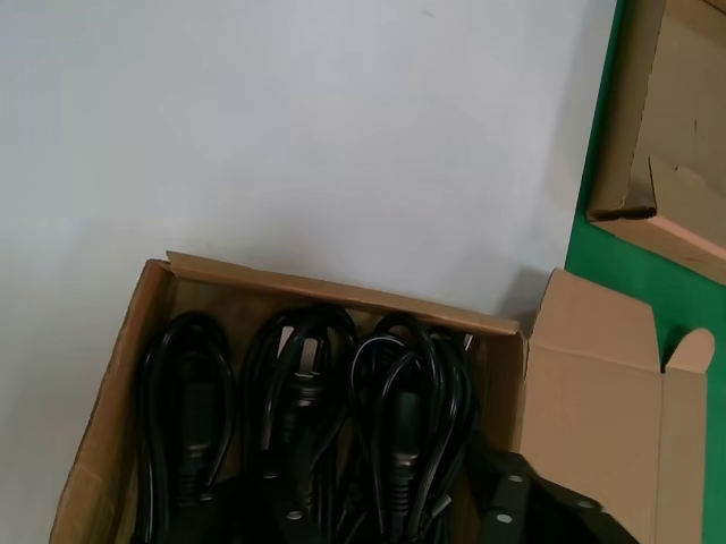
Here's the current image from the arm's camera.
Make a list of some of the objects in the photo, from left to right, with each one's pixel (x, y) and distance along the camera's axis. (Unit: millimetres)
black power cable: [186, 409]; 203 mm
black power cable: [293, 393]; 216 mm
black power cable: [412, 405]; 216 mm
brown cardboard box: [594, 411]; 284 mm
brown cardboard box: [660, 183]; 284 mm

